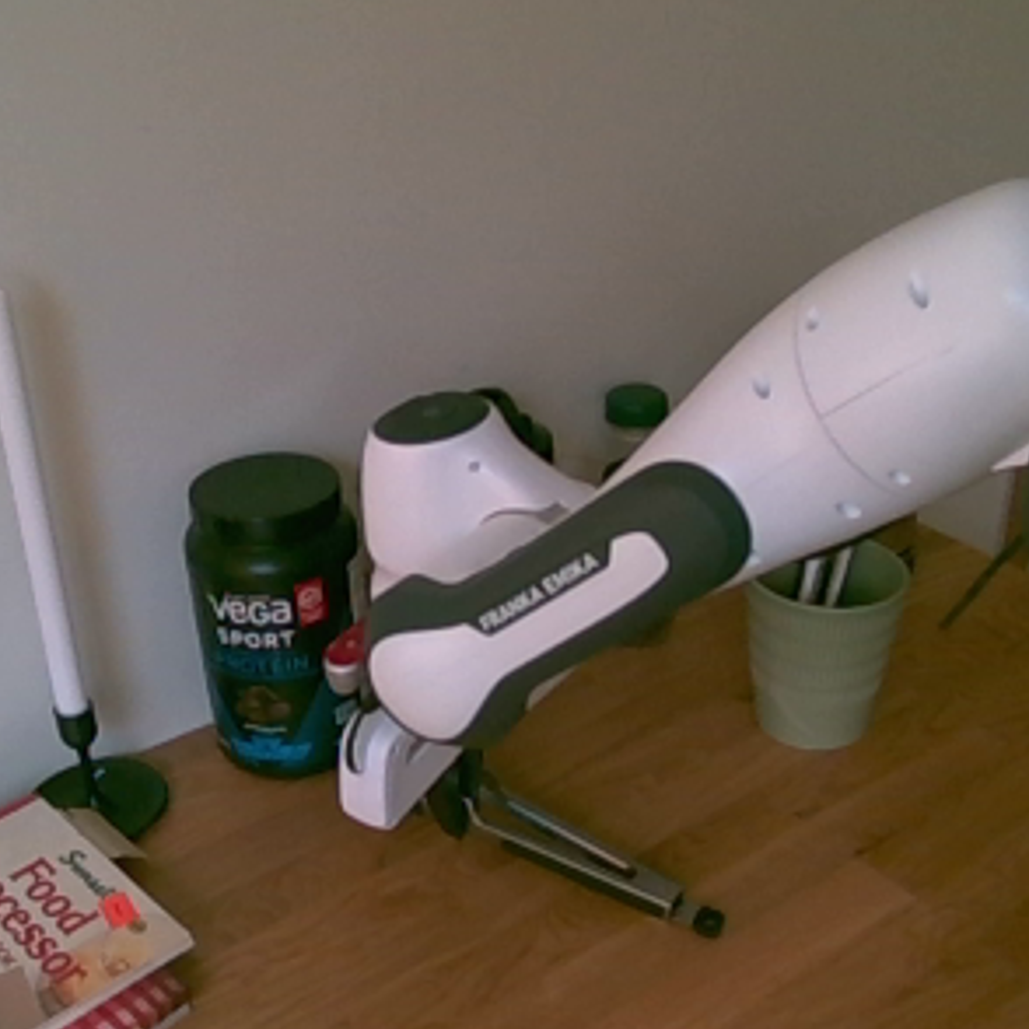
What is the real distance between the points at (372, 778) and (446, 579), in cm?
18.9
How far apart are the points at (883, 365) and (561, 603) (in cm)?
18.8
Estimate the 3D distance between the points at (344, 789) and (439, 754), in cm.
6.8
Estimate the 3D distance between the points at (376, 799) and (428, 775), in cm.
5.2
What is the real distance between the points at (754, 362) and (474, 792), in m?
0.48
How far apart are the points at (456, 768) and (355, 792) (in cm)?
10.1
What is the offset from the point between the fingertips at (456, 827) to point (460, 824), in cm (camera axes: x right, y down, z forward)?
0.3, -0.7, -2.5
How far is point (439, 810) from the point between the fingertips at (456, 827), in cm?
2.9
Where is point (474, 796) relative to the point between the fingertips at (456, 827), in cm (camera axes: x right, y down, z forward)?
1.3, -2.6, -2.1
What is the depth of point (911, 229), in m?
0.55
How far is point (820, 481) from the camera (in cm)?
58.4
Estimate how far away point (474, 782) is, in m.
0.98
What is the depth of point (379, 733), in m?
0.85
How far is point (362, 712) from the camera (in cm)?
83.9
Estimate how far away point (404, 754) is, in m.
0.87
